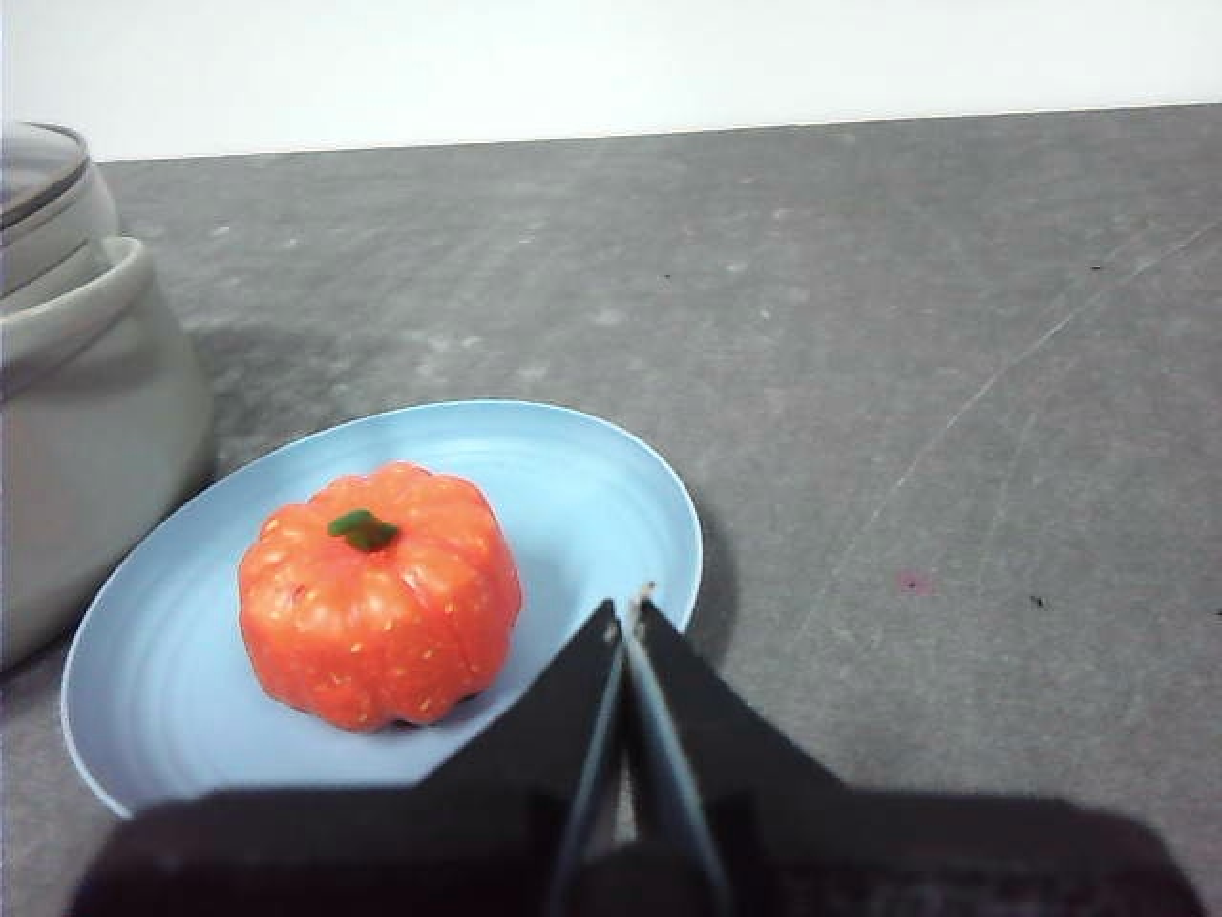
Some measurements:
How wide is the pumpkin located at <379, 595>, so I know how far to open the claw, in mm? ~75 millimeters
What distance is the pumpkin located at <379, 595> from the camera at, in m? ~0.226 meters
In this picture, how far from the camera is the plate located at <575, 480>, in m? ~0.336 meters
